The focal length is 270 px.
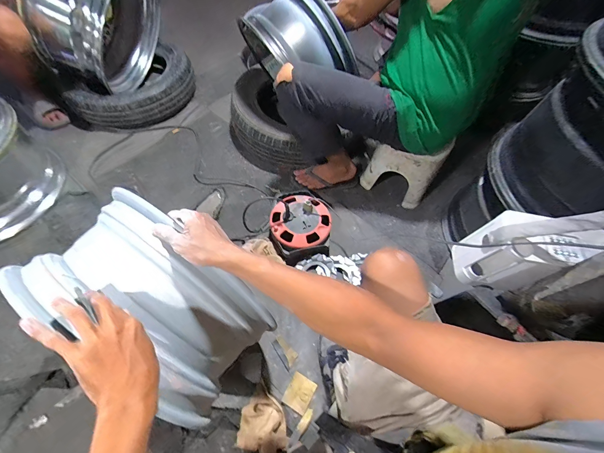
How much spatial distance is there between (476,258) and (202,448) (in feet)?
2.48

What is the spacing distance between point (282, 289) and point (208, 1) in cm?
141.7

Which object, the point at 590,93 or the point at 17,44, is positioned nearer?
the point at 590,93

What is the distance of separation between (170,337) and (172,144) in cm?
89.6

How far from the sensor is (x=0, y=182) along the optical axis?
0.86m

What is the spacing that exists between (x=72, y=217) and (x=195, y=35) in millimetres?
953

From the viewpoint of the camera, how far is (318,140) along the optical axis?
79.3 centimetres

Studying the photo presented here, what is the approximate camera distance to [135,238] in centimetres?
43.8

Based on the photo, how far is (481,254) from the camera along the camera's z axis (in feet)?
1.73

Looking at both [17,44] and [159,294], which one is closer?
[159,294]

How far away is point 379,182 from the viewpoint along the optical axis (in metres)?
0.99

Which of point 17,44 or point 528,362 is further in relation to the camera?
point 17,44

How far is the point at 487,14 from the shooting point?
1.608ft

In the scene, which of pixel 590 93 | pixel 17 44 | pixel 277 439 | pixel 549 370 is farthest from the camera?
pixel 17 44

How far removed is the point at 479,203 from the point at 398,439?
2.132 ft

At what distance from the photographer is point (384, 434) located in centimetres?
42.0

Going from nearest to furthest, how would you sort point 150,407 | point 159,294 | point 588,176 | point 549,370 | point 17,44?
point 549,370 → point 150,407 → point 159,294 → point 588,176 → point 17,44

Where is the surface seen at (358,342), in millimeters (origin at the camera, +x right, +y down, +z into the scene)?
(75, 152, 360)

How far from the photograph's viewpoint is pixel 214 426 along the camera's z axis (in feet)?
2.19

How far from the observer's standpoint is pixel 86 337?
0.32 m

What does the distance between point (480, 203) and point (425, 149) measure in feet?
0.72

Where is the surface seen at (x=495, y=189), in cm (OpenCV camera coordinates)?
(49.1, -9.5, 69.3)

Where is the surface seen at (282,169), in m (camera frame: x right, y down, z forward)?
(-0.079, -0.227, 1.083)
